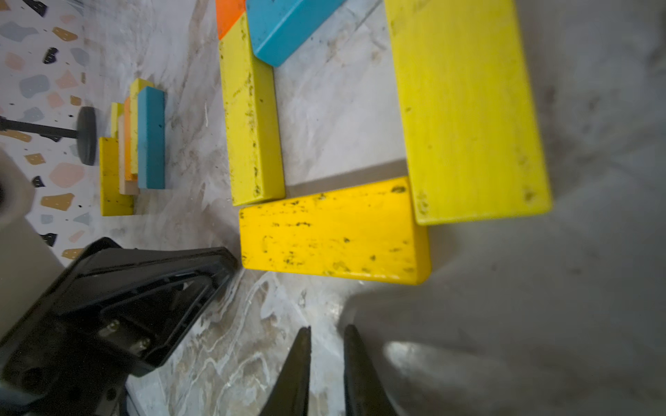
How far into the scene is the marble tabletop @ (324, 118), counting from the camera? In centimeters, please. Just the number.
10.4
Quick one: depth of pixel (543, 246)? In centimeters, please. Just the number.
6.0
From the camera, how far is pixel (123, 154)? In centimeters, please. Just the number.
27.5
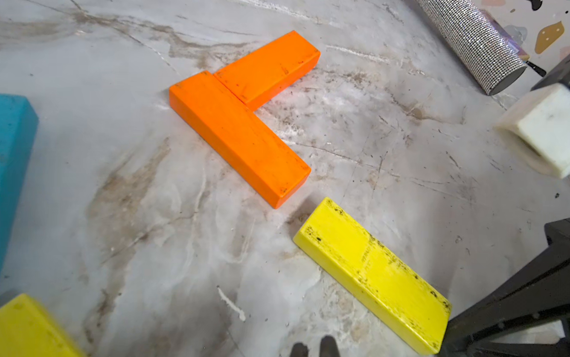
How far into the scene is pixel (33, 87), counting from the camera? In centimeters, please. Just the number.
16.4
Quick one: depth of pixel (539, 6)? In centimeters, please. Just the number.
40.9
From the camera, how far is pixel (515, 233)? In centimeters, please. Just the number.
21.2
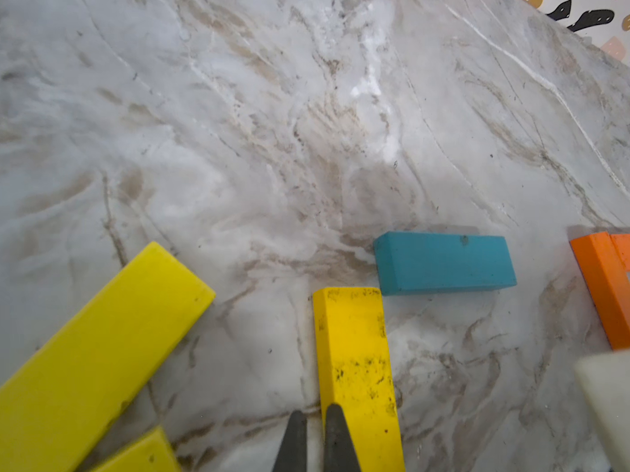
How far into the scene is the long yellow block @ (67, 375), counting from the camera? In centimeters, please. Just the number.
8.6
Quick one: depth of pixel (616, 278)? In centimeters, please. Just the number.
23.2
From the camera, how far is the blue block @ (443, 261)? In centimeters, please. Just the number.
16.3
